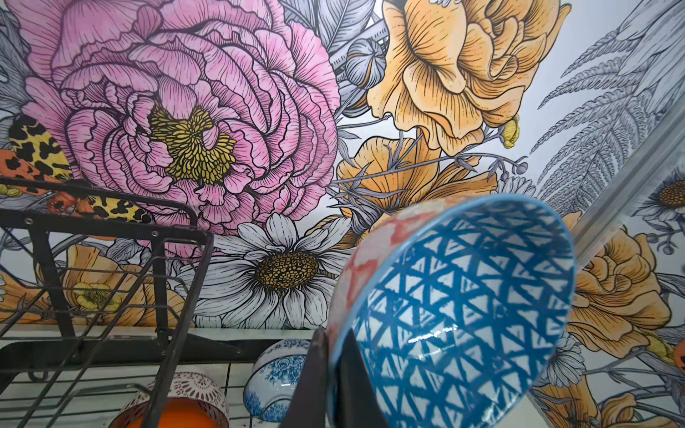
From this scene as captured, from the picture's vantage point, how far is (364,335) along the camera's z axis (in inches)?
5.16

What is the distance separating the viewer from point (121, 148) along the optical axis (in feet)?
0.93

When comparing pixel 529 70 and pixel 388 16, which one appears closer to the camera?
pixel 388 16

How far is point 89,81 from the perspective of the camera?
0.25m

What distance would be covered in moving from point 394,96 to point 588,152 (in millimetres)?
378

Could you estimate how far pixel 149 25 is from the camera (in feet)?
0.79

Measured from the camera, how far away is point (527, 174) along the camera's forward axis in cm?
41.3

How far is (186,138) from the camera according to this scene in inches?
11.49

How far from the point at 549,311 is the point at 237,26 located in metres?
0.33

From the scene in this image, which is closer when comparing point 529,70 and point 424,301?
point 424,301

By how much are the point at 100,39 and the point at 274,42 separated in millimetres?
169

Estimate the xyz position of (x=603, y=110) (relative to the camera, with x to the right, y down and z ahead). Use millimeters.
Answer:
(427, -142, 381)

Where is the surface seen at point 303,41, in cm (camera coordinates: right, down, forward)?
(-3.4, -17.3, 27.0)

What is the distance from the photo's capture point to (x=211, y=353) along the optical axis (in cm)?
34.4

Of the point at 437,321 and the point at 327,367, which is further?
the point at 437,321

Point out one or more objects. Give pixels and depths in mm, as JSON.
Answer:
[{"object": "white-blue floral bowl", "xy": [278, 373], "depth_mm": 363}, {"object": "orange-inside bowl", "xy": [178, 408], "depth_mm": 234}]

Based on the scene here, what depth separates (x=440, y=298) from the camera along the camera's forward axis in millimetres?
143

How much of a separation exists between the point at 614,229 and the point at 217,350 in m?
0.73
